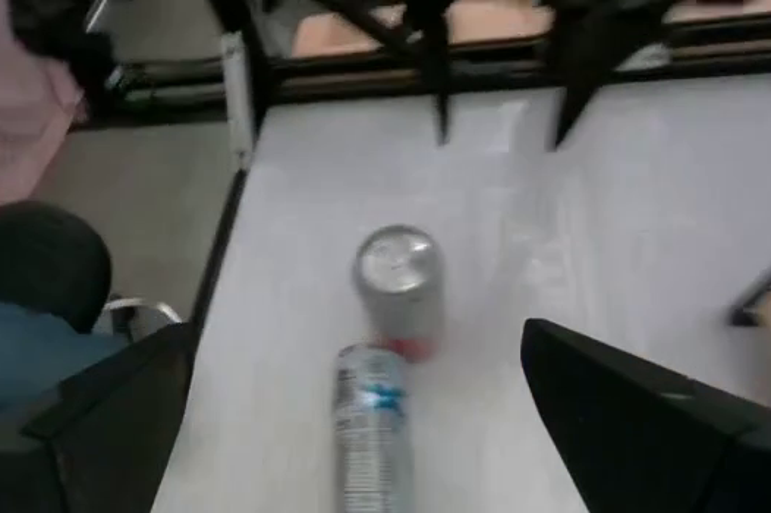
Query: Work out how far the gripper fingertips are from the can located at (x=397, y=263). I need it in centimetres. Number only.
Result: 22.4
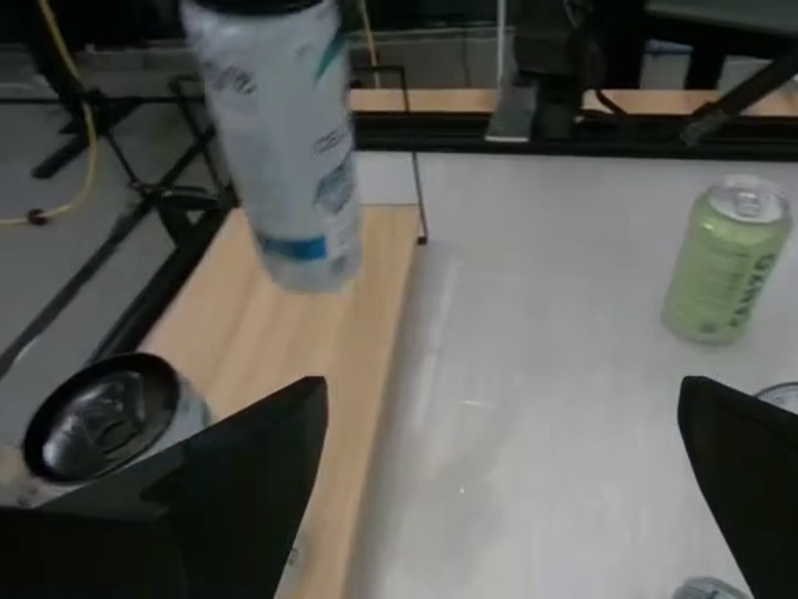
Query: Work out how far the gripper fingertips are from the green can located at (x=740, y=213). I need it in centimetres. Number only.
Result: 32.1
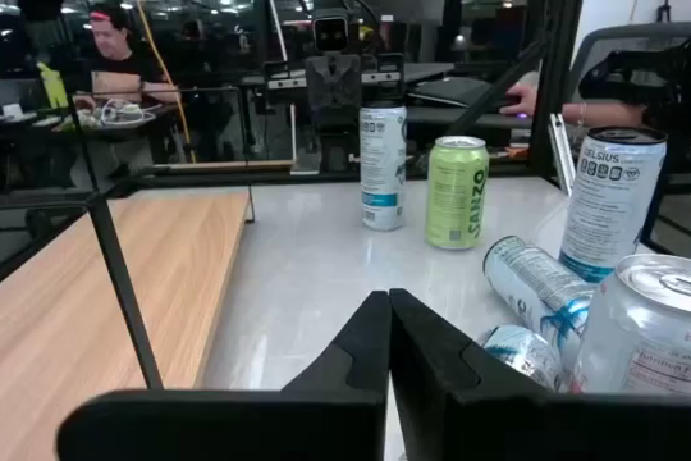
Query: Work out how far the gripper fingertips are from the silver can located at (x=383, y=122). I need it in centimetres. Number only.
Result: 40.6
